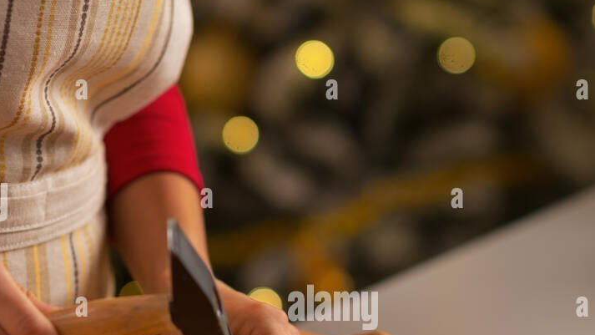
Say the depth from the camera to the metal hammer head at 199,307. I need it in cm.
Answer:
~107.6 cm.
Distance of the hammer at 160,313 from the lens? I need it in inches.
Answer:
~44.5 in.
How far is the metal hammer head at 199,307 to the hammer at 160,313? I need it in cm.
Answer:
~6.0 cm.
